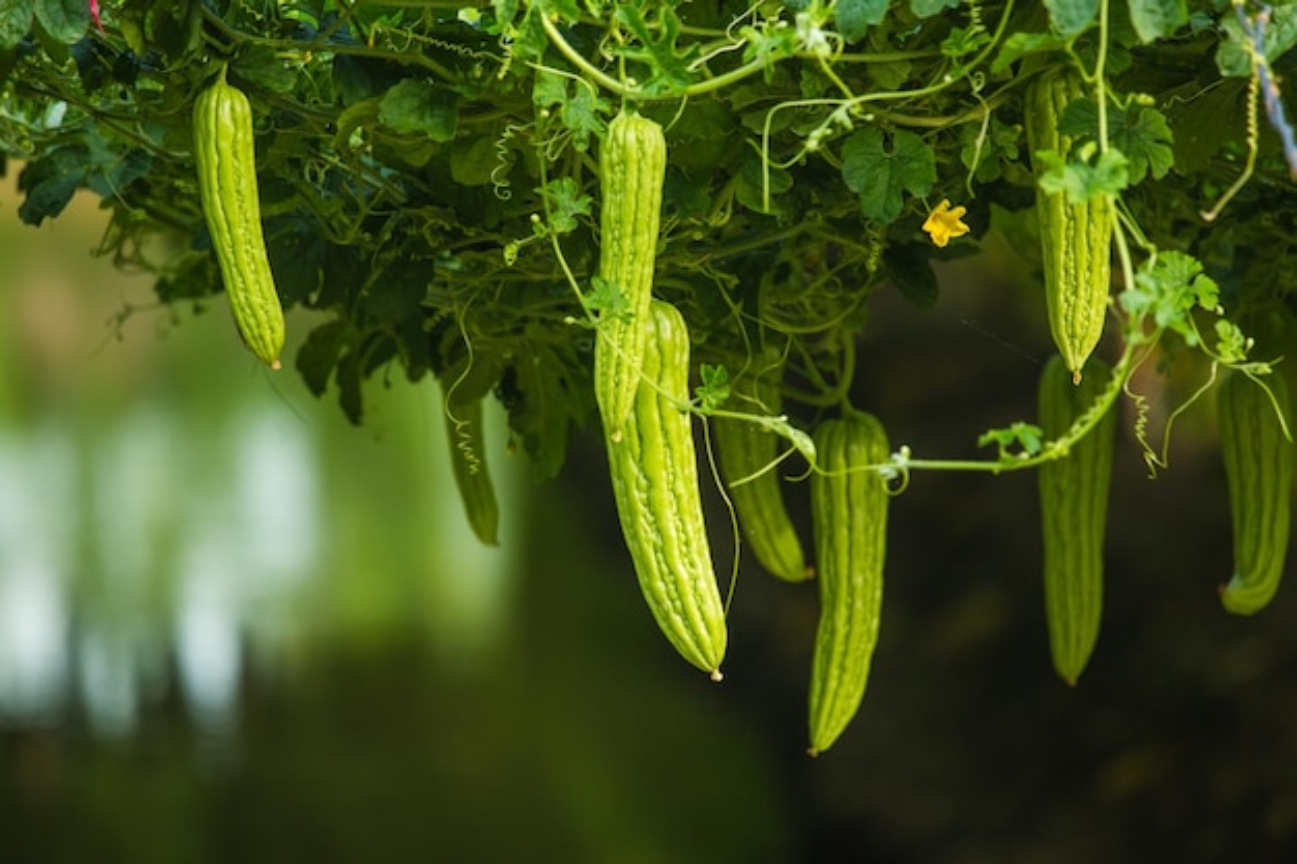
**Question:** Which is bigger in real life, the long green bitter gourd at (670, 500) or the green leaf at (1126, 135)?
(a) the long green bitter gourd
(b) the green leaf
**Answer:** (a)

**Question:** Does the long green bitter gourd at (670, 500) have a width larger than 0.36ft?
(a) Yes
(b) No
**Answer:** (b)

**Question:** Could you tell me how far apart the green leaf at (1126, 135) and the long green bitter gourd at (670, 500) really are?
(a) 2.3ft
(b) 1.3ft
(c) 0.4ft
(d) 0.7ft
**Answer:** (b)

